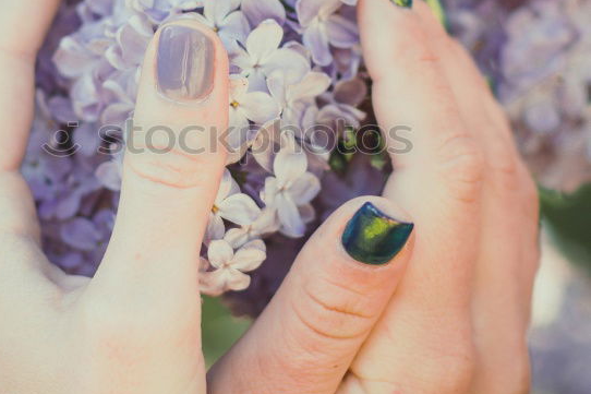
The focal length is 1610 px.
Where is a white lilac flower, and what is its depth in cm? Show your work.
Location: (291, 191)
Opposite edges: (290, 148), (291, 236)
Span in pixels = √((291 - 290)² + (236 - 148)²) = 88 px
Actual span ≈ 1.7 cm
Depth = focal length × actual span / span in pixels = 1610 × 1.7 / 88 = 31.1 cm
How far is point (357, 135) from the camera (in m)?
0.341
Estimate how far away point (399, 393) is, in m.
0.325
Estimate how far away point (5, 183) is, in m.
0.325
